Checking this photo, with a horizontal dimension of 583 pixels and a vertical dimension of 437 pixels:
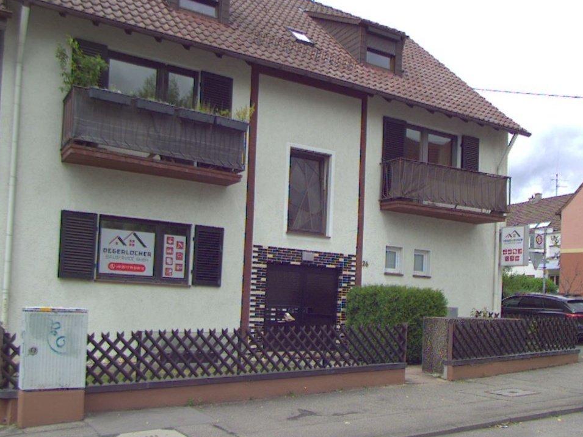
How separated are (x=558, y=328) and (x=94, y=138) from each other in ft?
35.5

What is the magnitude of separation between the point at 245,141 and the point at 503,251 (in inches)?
327

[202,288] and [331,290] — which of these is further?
[331,290]

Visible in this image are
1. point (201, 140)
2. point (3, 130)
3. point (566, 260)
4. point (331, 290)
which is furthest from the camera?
point (566, 260)

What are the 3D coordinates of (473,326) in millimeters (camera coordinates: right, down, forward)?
(3731, 2123, 12244)

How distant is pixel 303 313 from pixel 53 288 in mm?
5819

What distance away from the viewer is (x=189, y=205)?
1290 cm

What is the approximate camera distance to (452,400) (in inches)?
347

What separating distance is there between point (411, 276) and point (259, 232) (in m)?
4.67

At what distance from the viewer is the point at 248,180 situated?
1366 centimetres

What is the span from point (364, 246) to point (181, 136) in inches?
220

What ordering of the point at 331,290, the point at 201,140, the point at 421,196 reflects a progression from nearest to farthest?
the point at 201,140
the point at 331,290
the point at 421,196

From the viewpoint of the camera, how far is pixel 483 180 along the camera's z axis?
16.2m

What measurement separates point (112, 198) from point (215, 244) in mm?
2355

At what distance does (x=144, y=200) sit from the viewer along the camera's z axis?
40.8 feet

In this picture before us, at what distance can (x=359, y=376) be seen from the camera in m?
10.2

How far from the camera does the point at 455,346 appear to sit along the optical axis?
11.6 m

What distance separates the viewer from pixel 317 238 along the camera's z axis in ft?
47.7

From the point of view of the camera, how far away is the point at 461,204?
17145 mm

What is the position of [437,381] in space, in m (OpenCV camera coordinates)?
(2.62, 2.82, 10.62)

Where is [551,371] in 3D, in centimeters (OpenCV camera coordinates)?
(520, 295, 1188)

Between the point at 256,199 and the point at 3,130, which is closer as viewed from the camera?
the point at 3,130

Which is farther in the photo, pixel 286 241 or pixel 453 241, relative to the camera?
pixel 453 241
